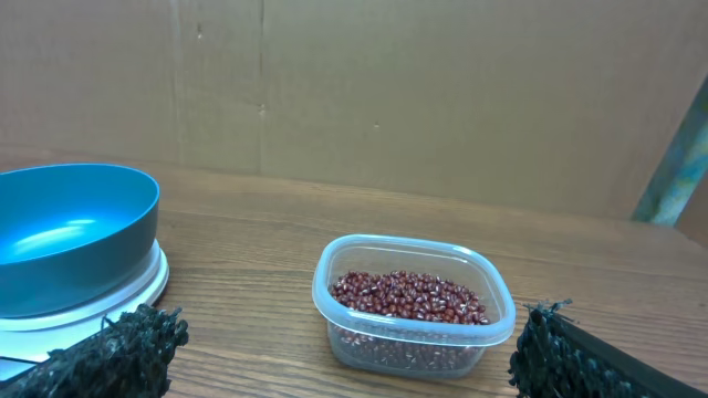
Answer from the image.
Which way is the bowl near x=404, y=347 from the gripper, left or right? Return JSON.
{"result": "right"}
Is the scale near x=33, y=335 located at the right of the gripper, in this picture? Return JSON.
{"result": false}
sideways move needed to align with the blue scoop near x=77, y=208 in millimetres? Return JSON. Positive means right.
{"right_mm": -276}
